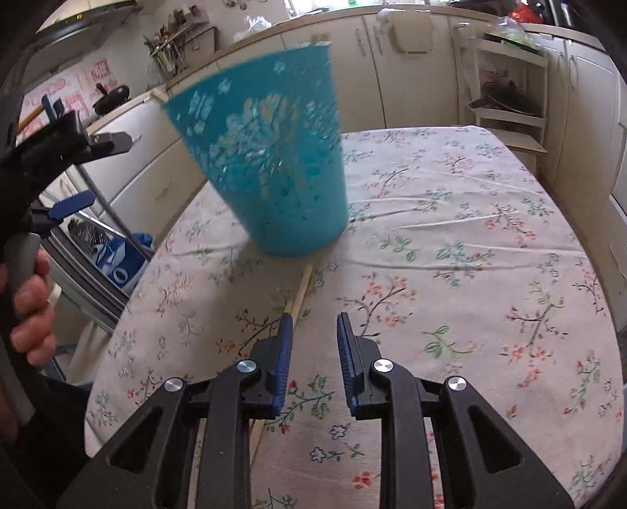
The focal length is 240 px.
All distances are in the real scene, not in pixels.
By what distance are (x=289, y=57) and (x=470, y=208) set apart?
19.9 cm

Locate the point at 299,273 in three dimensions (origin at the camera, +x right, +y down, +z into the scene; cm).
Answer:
(-1.3, 0.9, 19.9)

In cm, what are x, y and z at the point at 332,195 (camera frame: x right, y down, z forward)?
(1.3, -5.4, 18.7)

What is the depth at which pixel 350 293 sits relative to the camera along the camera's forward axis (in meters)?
0.173

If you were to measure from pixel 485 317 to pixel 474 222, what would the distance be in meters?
0.094

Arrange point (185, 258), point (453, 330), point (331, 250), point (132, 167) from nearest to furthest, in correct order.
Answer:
point (453, 330)
point (331, 250)
point (185, 258)
point (132, 167)

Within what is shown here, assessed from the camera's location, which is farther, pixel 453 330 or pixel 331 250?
pixel 331 250

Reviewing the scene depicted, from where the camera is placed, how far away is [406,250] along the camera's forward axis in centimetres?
18.3

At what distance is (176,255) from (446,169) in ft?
1.123

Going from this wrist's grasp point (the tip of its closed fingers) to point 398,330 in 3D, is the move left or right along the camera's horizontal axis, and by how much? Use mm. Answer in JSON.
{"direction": "right", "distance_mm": 52}

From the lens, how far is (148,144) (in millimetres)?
931

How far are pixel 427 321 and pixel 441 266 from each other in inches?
1.91

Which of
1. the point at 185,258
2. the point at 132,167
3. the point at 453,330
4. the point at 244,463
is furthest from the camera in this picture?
the point at 132,167

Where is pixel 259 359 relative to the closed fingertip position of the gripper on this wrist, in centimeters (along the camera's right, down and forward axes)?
(-2.2, 0.0, -4.6)

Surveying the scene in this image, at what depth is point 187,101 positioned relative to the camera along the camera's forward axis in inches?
3.94

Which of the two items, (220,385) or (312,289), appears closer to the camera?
(220,385)

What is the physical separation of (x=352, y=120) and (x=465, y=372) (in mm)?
1175

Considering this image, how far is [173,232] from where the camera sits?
301 millimetres

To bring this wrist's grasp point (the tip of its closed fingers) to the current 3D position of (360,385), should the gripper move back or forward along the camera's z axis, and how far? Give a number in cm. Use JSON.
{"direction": "back", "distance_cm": 5.7}

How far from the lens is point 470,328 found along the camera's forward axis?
128 mm

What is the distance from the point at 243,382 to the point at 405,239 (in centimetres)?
16.8

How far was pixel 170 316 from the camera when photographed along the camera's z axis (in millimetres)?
199

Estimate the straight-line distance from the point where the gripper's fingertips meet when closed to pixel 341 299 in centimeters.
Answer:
4.7

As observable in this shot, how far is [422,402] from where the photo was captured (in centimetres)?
6.2

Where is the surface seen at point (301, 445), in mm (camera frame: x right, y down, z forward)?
(-8, 105, 109)

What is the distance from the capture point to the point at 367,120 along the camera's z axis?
992 millimetres

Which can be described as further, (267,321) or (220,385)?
(267,321)
